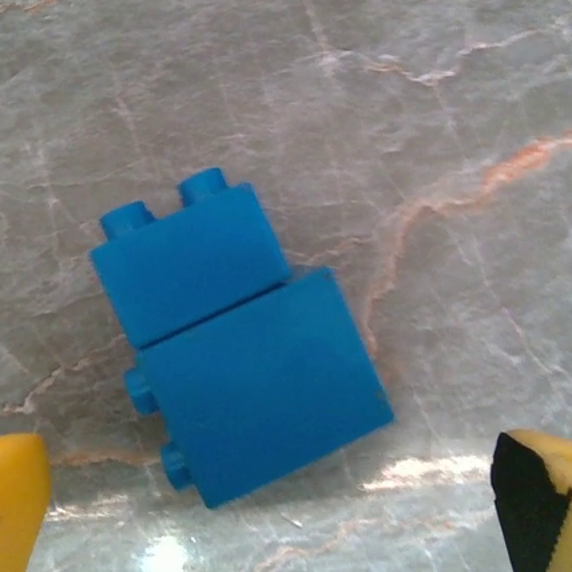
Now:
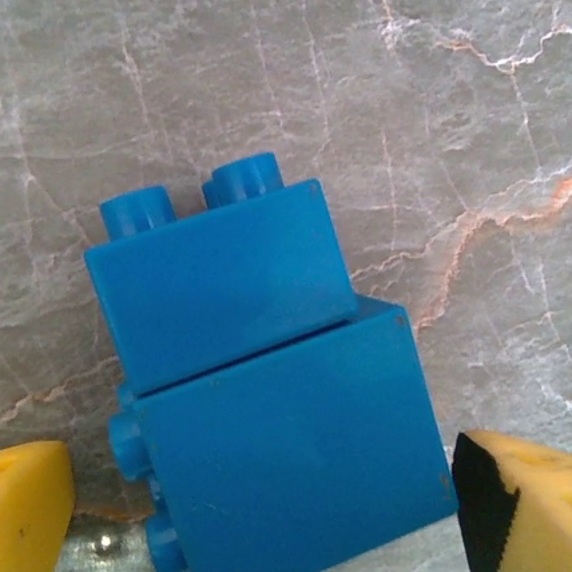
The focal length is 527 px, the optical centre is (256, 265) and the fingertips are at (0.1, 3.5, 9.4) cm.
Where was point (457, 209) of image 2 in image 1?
[397, 199]
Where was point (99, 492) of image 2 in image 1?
[119, 441]
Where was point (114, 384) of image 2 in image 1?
[125, 356]
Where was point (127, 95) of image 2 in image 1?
[123, 132]
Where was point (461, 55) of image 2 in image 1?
[389, 75]
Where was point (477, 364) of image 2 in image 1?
[426, 327]
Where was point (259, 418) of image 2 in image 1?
[225, 358]
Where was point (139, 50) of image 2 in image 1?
[130, 97]
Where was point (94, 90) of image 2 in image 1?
[98, 130]
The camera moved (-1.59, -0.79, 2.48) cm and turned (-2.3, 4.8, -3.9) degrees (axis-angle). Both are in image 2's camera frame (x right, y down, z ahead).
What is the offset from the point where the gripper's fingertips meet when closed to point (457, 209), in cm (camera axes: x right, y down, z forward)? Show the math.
Match in image 1: (397, 199)
Lens distortion: small
With the camera's turn undone = (397, 199) rotated by (2.3, -4.8, 3.9) degrees = (356, 187)
Parallax in x = 356 - 457 = -101 px
Pixels from centre = 356 - 256 = 100 px
Depth = (focal length · move right - pixels from centre · move ahead) / parallax = (527 · (-1.59) - 100 · 2.48) / (-101) = (-837.93 - 248) / (-101) = -1085.93 / (-101) = 10.8 cm
Right of the camera = (x - centre x) · depth / focal length = (457 - 256) · 10.8 / 527 = 4.1 cm
Down from the camera = (y - centre y) · depth / focal length = (209 - 265) · 10.8 / 527 = -1.1 cm
Offset = (right, down, depth) - fingertips = (4.1, -1.1, 10.8) - (0.1, 3.5, 9.4) = (4.0, -4.6, 1.4) cm
If I closed now, would that point be between the fingertips? no
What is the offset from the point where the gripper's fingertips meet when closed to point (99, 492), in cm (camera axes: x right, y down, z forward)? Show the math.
Match in image 1: (119, 441)
Lens distortion: small
With the camera's turn undone = (119, 441) rotated by (2.3, -4.8, 3.9) degrees = (61, 411)
Parallax in y = 411 - 492 = -81 px
Pixels from centre = 411 - 265 = 146 px
Depth = (focal length · move down - pixels from centre · move ahead) / parallax = (527 · (-0.79) - 146 · 2.48) / (-81) = (-416.33 - 362.08) / (-81) = -778.41 / (-81) = 9.6 cm
Right of the camera = (x - centre x) · depth / focal length = (99 - 256) · 9.6 / 527 = -2.9 cm
Down from the camera = (y - centre y) · depth / focal length = (492 - 265) · 9.6 / 527 = 4.1 cm
Offset = (right, down, depth) - fingertips = (-2.9, 4.1, 9.6) - (0.1, 3.5, 9.4) = (-3.0, 0.6, 0.2) cm
If I closed now, would that point be between the fingertips? maybe
